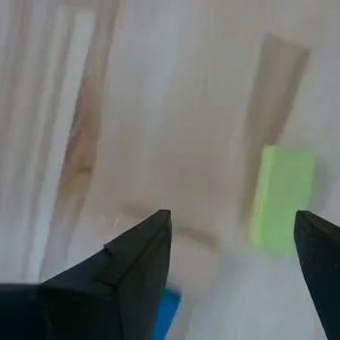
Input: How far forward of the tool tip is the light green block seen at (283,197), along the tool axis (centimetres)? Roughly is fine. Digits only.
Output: 8
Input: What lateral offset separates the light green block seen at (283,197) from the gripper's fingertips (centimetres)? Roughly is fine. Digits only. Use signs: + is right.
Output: +4
